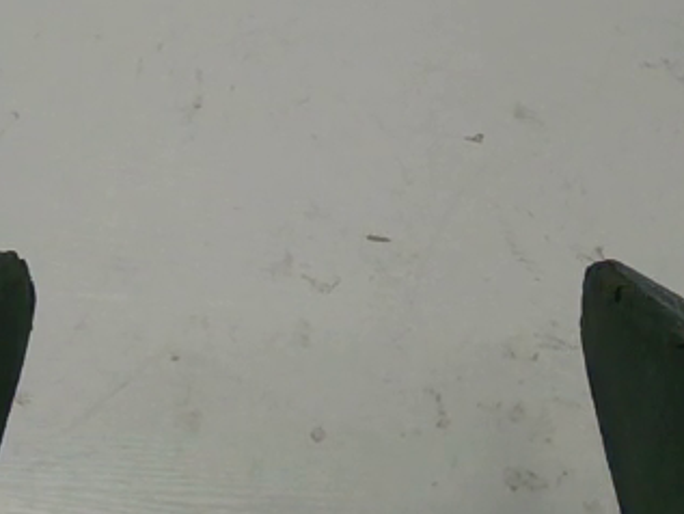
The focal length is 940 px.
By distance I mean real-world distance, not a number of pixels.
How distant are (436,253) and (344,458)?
0.122 m

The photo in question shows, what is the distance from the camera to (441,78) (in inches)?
21.83

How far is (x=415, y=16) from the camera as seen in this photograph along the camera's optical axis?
573mm

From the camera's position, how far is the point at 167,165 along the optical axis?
49.4cm

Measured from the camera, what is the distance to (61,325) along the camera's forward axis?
1.463ft

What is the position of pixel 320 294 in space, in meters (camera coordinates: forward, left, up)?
(0.478, 0.011, -0.018)

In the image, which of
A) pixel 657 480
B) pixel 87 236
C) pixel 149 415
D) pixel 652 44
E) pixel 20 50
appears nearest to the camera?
pixel 657 480

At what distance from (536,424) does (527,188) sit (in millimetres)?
136

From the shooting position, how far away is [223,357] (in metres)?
0.454

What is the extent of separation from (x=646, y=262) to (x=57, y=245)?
1.041 feet

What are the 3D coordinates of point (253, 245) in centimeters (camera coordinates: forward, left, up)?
(48.3, 4.6, 0.7)

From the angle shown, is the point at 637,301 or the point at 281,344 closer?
the point at 637,301

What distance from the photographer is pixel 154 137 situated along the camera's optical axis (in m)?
0.500

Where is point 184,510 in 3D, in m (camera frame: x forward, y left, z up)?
(0.421, 0.069, -0.110)

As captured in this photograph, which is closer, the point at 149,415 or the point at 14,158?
the point at 149,415

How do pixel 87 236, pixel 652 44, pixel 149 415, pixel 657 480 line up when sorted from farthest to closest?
1. pixel 652 44
2. pixel 87 236
3. pixel 149 415
4. pixel 657 480

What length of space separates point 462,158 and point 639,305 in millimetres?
414

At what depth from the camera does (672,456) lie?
0.112 metres

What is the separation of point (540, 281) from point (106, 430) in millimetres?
235

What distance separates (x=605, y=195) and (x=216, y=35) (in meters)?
0.244

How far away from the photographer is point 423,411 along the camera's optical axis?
462 mm

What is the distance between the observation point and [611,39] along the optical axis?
0.596 m
